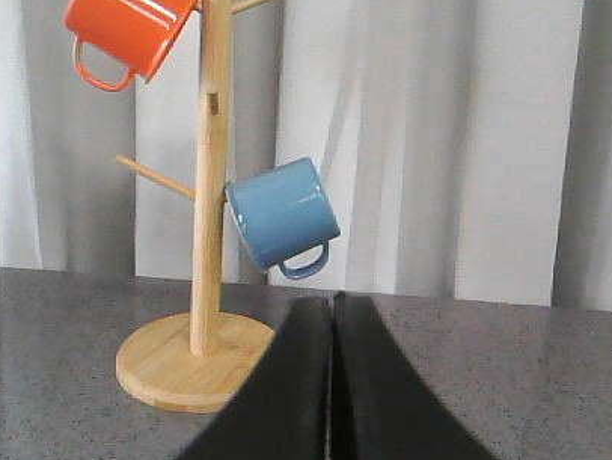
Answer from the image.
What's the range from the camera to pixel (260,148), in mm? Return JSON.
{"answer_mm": 726}
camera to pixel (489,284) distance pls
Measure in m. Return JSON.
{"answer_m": 0.732}
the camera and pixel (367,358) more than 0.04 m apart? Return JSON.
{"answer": true}
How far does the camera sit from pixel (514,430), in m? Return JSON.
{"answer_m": 0.546}
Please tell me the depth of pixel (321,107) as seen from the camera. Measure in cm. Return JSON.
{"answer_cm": 67.3}
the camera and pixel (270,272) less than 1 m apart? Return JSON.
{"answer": true}
